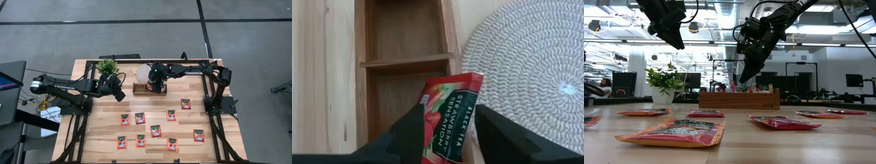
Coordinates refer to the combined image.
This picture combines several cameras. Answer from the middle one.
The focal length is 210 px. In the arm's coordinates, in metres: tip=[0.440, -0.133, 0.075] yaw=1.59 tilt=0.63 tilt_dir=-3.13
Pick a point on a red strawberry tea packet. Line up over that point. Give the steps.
Red strawberry tea packet: at (448, 126)
Spot straight below the gripper: (447, 114)
Offset right in the image ≈ 0.000 m
Offset up in the image ≈ -0.008 m
Image right, in the arm's axes = (cos(yaw), sin(yaw)) = (cos(1.59), sin(1.59)) = (-0.019, 1.000)
Image up, in the arm's axes = (-sin(yaw), cos(yaw)) = (-1.000, -0.019)
Move = offset right × image right + offset up × image up = 0.000 × (-0.019, 1.000) + (-0.008) × (-1.000, -0.019) = (0.008, 0.000) m
Target = tip + move = (0.440, -0.133) + (0.008, 0.000) = (0.448, -0.133) m
Distance to move = √(0.008² + 0.000²) = 0.008 m
Already lined up (within 0.02 m)? 0.008 < 0.02, so yes
